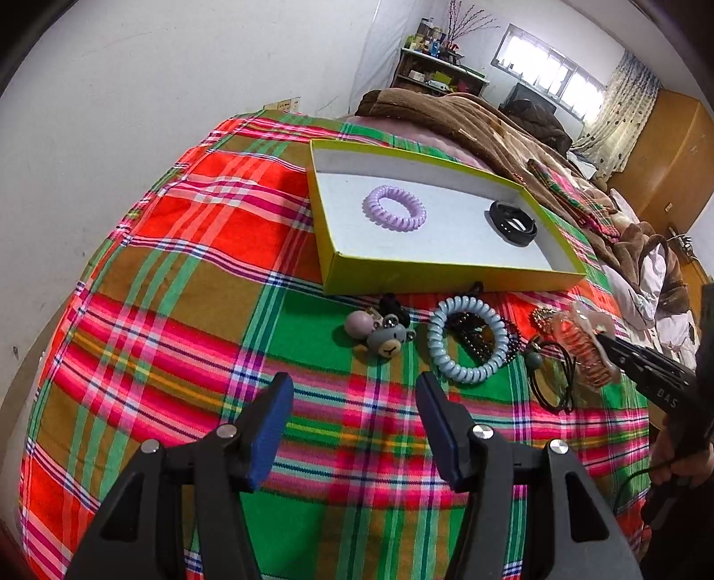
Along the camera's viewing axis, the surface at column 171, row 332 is 4.7 inches out.
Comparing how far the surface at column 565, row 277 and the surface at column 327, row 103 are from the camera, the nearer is the surface at column 565, row 277.
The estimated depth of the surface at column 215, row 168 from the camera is 8.0 inches.
